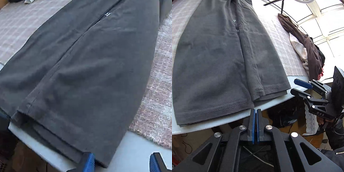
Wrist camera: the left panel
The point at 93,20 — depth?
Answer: roughly 26.4 centimeters
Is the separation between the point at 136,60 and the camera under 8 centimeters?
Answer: no
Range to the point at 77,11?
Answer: roughly 30.1 centimeters
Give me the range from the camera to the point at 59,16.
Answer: roughly 30.9 centimeters
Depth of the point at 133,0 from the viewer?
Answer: roughly 26.1 centimeters
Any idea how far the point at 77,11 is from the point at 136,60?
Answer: roughly 18.5 centimeters
